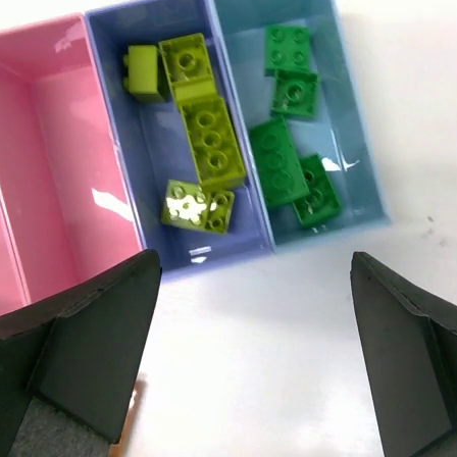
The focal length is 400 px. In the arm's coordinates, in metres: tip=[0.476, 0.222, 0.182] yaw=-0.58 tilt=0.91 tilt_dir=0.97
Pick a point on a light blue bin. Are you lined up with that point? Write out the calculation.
Light blue bin: at (337, 120)
Spot straight below the gripper: (256, 247)
Gap right in the picture ≈ 0.058 m
Gap up in the picture ≈ 0.089 m
Picture right, in the arm's axes = (cos(yaw), sin(yaw)) = (cos(-0.58), sin(-0.58)) = (0.836, -0.548)
Picture up, in the arm's axes = (-sin(yaw), cos(yaw)) = (0.548, 0.836)
Move = gap right × picture right + gap up × picture up = 0.058 × (0.836, -0.548) + 0.089 × (0.548, 0.836) = (0.097, 0.043) m
New position = tip + move = (0.476, 0.222) + (0.097, 0.043) = (0.573, 0.265) m
Distance to move = √(0.097² + 0.043²) = 0.106 m
Lined up (within 0.02 m)? 0.106 ≥ 0.02, so no
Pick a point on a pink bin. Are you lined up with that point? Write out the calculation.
Pink bin: at (46, 151)
Spot straight below the gripper: (256, 247)
Gap right in the picture ≈ -0.160 m
Gap up in the picture ≈ 0.069 m
Picture right, in the arm's axes = (cos(yaw), sin(yaw)) = (cos(-0.58), sin(-0.58)) = (0.836, -0.548)
Picture up, in the arm's axes = (-sin(yaw), cos(yaw)) = (0.548, 0.836)
Move = gap right × picture right + gap up × picture up = -0.160 × (0.836, -0.548) + 0.069 × (0.548, 0.836) = (-0.096, 0.145) m
New position = tip + move = (0.476, 0.222) + (-0.096, 0.145) = (0.380, 0.367) m
Distance to move = √((-0.096)² + 0.145²) = 0.174 m
Lined up (within 0.02 m)? 0.174 ≥ 0.02, so no
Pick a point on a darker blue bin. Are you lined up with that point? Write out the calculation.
Darker blue bin: at (154, 142)
Spot straight below the gripper: (256, 247)
Gap right in the picture ≈ -0.079 m
Gap up in the picture ≈ 0.076 m
Picture right, in the arm's axes = (cos(yaw), sin(yaw)) = (cos(-0.58), sin(-0.58)) = (0.836, -0.548)
Picture up, in the arm's axes = (-sin(yaw), cos(yaw)) = (0.548, 0.836)
Move = gap right × picture right + gap up × picture up = -0.079 × (0.836, -0.548) + 0.076 × (0.548, 0.836) = (-0.024, 0.107) m
New position = tip + move = (0.476, 0.222) + (-0.024, 0.107) = (0.452, 0.329) m
Distance to move = √((-0.024)² + 0.107²) = 0.110 m
Lined up (within 0.02 m)? 0.110 ≥ 0.02, so no
